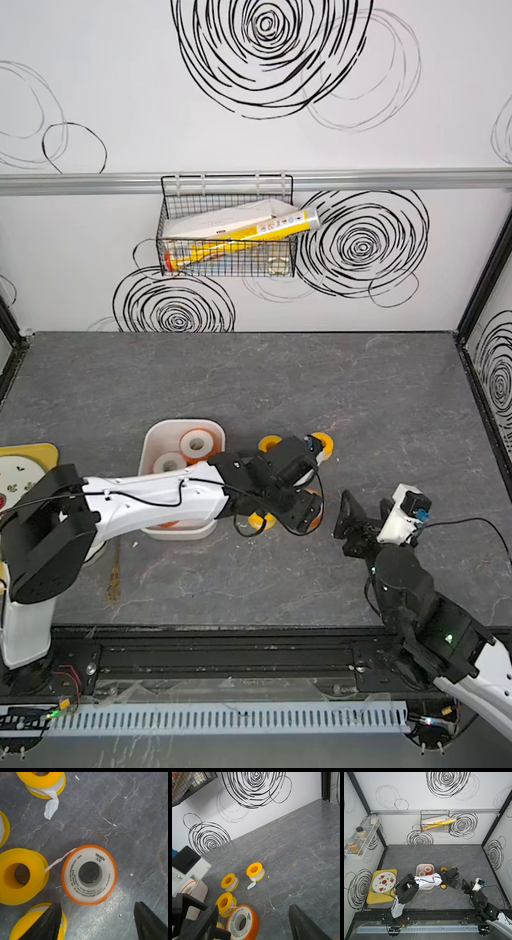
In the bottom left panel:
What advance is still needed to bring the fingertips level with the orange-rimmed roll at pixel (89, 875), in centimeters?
Approximately 6.4 cm.
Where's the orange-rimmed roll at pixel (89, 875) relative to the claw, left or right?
Left.
